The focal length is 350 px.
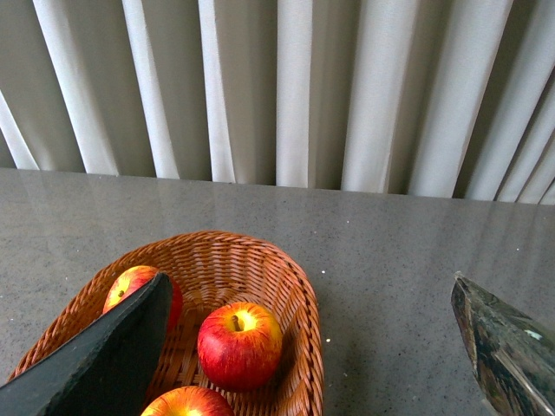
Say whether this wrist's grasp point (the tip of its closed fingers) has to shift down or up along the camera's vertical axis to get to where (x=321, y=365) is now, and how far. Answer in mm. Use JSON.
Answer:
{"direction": "down", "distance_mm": 100}

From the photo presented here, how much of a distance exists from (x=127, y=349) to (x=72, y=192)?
2.332ft

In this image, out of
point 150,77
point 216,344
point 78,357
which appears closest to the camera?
point 78,357

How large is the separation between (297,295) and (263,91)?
0.412 meters

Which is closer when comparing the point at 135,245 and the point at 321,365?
the point at 321,365

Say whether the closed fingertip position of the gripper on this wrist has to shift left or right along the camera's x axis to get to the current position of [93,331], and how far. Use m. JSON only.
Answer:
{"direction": "left", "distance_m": 0.048}

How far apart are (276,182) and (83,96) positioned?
0.393 m

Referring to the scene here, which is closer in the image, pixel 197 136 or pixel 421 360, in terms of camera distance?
pixel 421 360

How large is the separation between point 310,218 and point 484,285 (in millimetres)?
274

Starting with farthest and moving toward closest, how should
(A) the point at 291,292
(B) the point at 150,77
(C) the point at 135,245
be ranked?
(B) the point at 150,77 → (C) the point at 135,245 → (A) the point at 291,292

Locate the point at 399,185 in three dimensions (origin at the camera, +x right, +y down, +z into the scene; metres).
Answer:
(0.250, -0.055, 0.705)

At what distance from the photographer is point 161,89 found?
1.971ft

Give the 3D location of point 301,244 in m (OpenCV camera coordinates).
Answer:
(0.038, 0.051, 0.534)

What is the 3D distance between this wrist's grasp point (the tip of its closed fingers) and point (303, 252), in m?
0.418

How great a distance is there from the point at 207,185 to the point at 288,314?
1.363 feet

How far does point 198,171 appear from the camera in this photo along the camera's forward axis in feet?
2.416

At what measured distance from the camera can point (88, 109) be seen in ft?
2.096

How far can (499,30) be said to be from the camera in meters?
0.498

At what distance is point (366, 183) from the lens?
682 mm

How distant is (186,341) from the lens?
35.9 cm

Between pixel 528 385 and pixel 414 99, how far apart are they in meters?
0.610

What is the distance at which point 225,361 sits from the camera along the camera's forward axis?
0.888 ft

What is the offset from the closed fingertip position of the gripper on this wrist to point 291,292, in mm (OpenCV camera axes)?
(6, 62, 256)

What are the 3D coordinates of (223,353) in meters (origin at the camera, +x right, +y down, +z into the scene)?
(-0.042, 0.112, 0.272)

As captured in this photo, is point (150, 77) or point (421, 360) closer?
point (421, 360)

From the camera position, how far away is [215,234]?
1.408 ft

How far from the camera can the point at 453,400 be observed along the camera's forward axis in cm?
32.3
